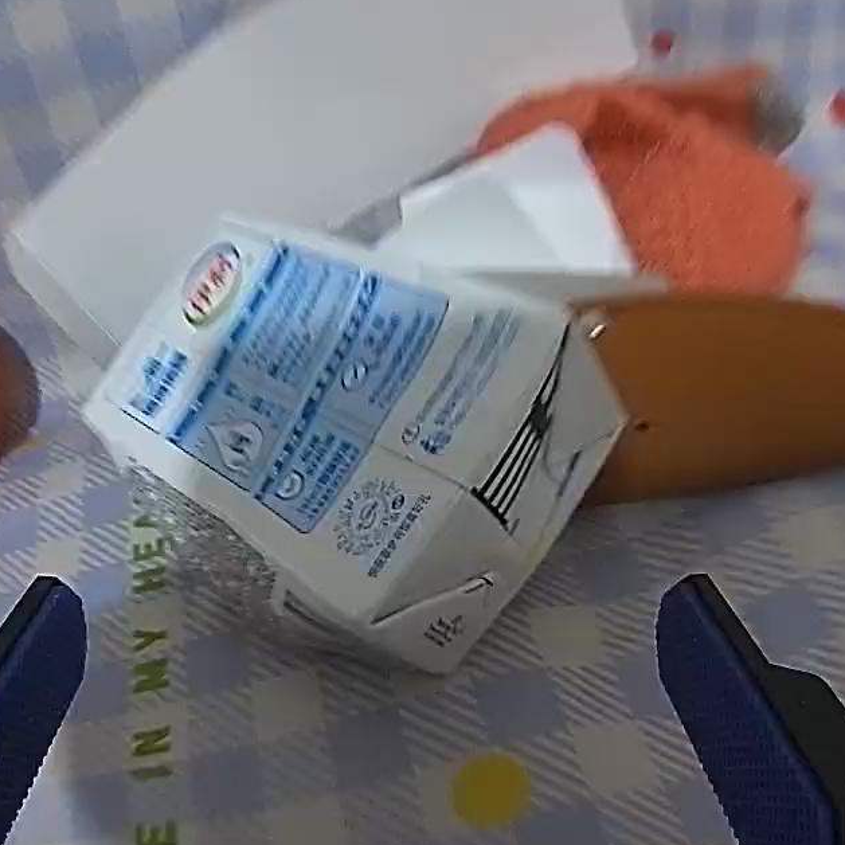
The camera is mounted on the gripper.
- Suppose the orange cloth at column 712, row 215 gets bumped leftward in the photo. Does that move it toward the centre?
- yes
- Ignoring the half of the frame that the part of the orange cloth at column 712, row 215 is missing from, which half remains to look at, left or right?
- right
